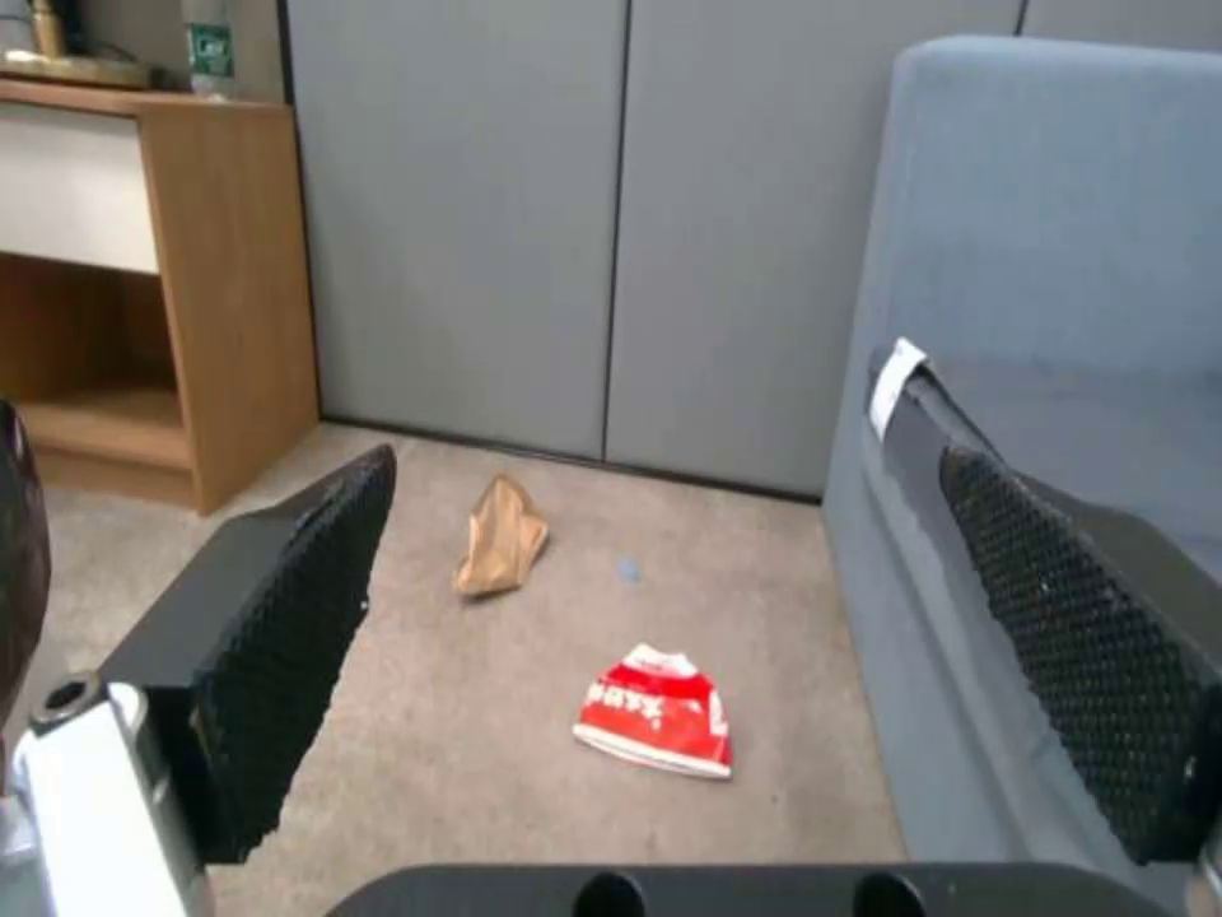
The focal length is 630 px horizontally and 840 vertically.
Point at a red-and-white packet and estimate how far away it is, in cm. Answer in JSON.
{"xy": [656, 711], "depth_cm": 69.7}
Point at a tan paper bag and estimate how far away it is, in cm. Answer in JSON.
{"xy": [503, 535], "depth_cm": 94.8}
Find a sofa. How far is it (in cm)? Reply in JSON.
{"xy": [1044, 255], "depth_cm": 82.5}
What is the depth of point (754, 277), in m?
1.087
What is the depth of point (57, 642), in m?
0.727
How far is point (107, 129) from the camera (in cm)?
80.0
